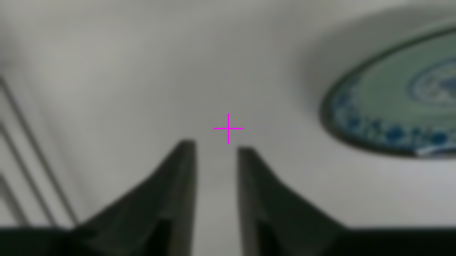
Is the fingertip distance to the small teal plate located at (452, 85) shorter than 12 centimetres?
no
